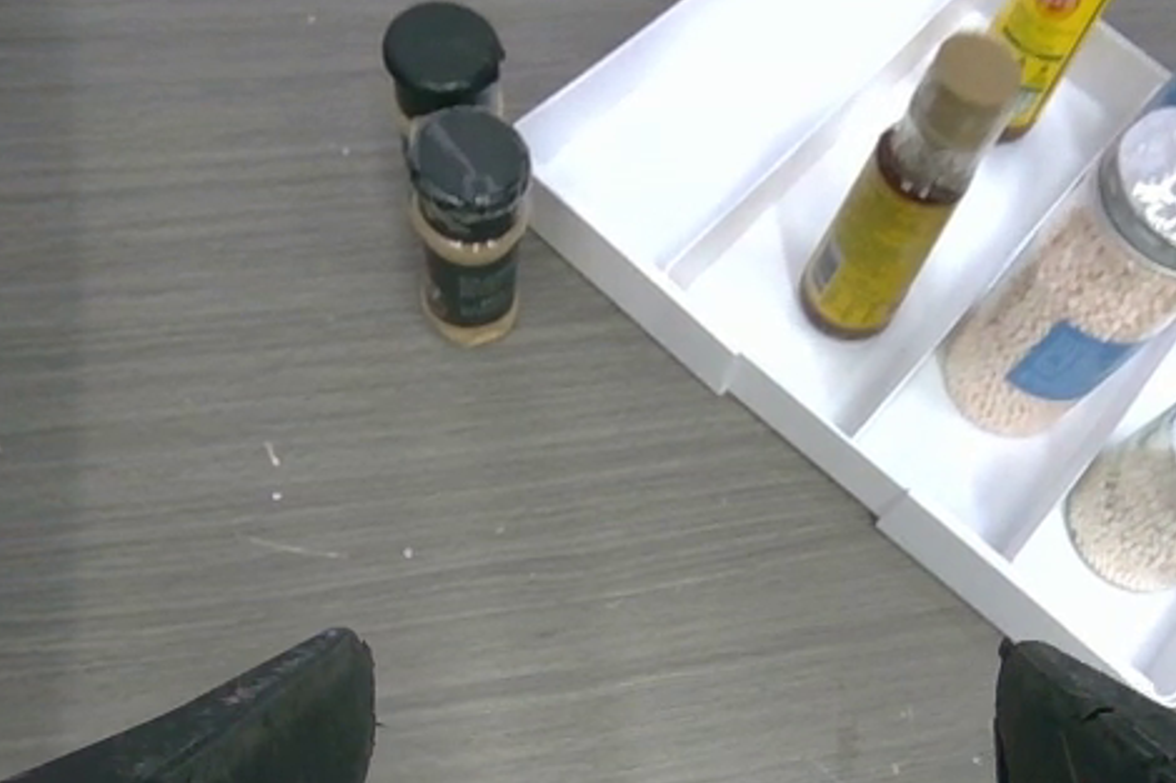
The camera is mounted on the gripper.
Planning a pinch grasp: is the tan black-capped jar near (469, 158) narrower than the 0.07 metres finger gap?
Yes
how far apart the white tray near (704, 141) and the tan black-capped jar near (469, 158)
0.172 metres
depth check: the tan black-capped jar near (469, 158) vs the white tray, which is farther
The white tray
